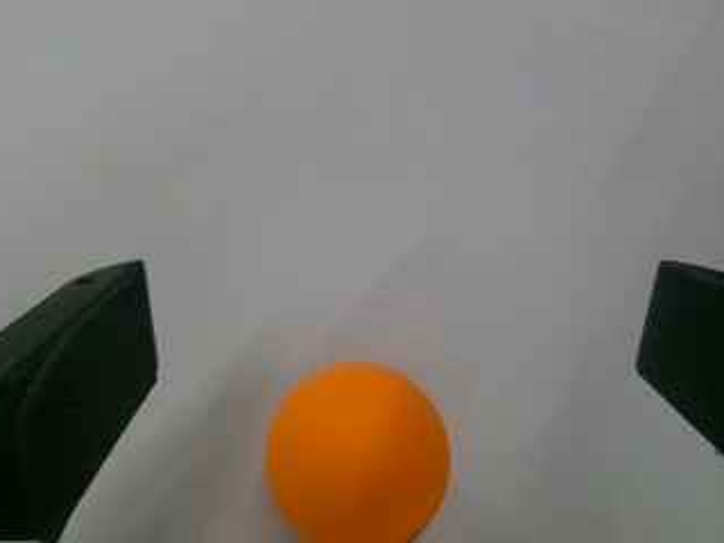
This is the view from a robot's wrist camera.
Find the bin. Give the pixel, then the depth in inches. I can't spot any bin.
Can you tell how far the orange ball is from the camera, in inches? The depth of the orange ball is 3.7 in.
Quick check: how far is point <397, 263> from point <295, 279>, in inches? The direct distance between point <397, 263> and point <295, 279> works out to 1.3 in.
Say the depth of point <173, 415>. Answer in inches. The camera sees point <173, 415> at a depth of 4.9 in.
